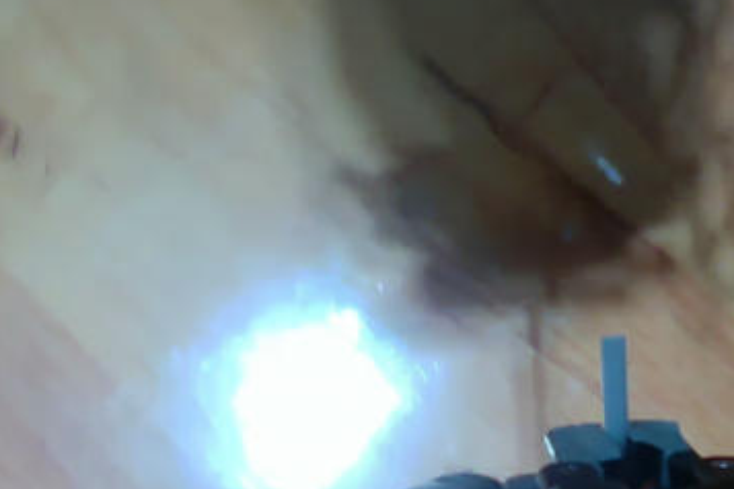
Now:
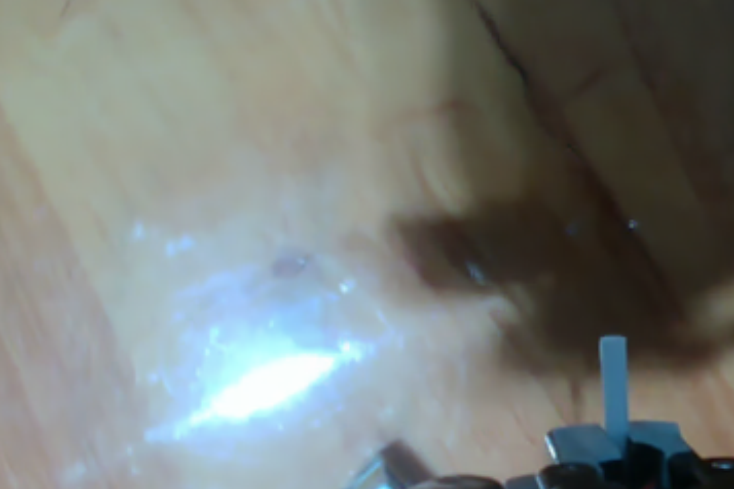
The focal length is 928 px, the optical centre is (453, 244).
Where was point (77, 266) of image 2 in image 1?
[129, 403]
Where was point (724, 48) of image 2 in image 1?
[655, 25]
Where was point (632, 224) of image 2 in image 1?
[620, 215]
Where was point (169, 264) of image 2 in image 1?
[212, 376]
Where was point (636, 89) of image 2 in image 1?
[586, 87]
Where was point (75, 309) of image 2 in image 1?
[140, 443]
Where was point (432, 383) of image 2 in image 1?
[482, 410]
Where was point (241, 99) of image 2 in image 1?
[231, 207]
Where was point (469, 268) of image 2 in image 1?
[484, 296]
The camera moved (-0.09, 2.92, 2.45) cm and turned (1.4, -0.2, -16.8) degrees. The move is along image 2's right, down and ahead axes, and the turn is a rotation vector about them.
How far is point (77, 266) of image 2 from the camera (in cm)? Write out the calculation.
Match in image 1: (129, 403)
Lens distortion: small
Corrected for the turn = (129, 403) rotated by (-1.4, 0.2, 16.8) degrees = (96, 326)
Disparity in y = 326 - 266 = 60 px
Pixels from centre = 326 - 244 = 82 px
Depth = (focal length · move down - pixels from centre · move ahead) / disparity = (928 · 2.92 - 82 · 2.45) / 60 = (2709.76 - 200.9) / 60 = 2508.86 / 60 = 41.8 cm
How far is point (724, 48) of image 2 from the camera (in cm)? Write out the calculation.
Match in image 1: (655, 25)
Lens distortion: small
Corrected for the turn = (655, 25) rotated by (-1.4, 0.2, 16.8) degrees = (709, 116)
Disparity in y = 116 - 48 = 68 px
Pixels from centre = 116 - 244 = -128 px
Depth = (focal length · move down - pixels from centre · move ahead) / disparity = (928 · 2.92 - (-128) · 2.45) / 68 = (2709.76 - (-313.6)) / 68 = 3023.36 / 68 = 44.5 cm
